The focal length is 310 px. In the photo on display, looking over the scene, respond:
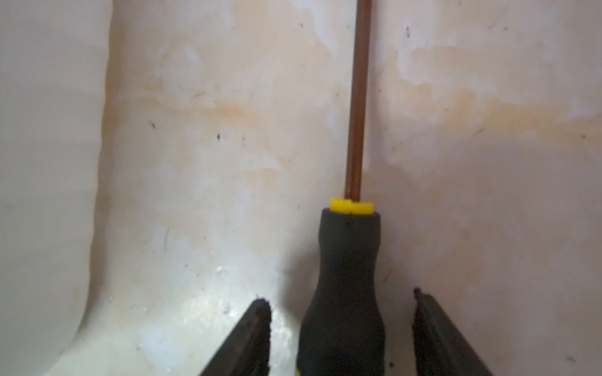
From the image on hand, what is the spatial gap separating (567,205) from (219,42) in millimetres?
124

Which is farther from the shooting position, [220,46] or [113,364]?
[113,364]

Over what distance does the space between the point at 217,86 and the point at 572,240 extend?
12.3 cm

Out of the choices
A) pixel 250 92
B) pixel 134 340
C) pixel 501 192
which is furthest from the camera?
pixel 134 340

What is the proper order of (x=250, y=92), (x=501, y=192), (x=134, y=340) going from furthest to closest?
(x=134, y=340) → (x=250, y=92) → (x=501, y=192)

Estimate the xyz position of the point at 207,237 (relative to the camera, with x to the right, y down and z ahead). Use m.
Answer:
(-0.033, 0.016, 0.117)

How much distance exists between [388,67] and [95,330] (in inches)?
5.62

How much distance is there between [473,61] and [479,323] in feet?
0.247

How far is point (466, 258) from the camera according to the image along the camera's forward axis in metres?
0.091

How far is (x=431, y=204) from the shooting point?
9.3cm

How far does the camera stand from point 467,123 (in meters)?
0.088

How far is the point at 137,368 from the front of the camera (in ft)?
0.428

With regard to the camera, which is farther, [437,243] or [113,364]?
[113,364]

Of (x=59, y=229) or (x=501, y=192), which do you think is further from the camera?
(x=59, y=229)

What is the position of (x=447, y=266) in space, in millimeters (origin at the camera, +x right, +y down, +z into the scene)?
(46, 23, 93)

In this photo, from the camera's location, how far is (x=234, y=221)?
0.114 metres

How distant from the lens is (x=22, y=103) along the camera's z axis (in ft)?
0.316

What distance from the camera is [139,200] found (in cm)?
12.5

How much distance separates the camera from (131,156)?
125 mm

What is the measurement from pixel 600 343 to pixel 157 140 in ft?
0.508

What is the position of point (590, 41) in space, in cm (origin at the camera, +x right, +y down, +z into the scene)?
(8.4, -4.0, 7.5)

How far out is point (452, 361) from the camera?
6.9 centimetres

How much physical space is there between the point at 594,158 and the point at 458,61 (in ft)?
0.153
